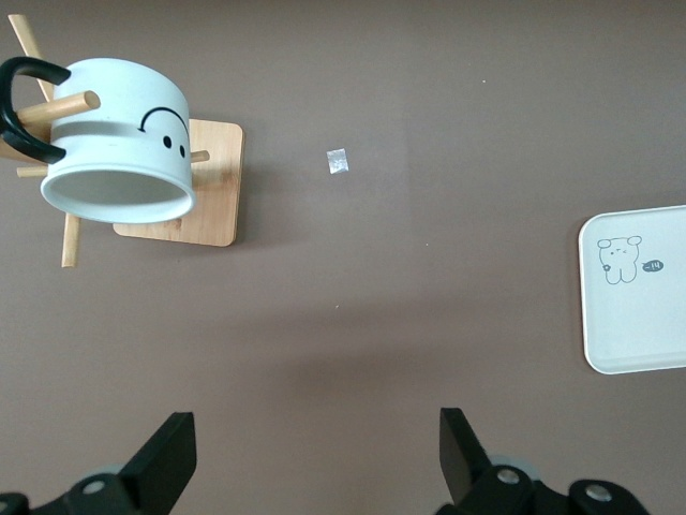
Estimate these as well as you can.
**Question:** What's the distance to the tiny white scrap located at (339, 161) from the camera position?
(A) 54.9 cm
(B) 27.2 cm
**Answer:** (A) 54.9 cm

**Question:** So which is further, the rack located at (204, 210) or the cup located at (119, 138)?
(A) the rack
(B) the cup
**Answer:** (A) the rack

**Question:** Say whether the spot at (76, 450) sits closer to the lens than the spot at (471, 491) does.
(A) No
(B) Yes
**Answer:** (A) No

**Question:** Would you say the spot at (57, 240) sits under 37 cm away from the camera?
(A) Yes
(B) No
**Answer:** (B) No

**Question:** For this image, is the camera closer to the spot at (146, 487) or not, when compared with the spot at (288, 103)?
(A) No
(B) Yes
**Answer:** (B) Yes

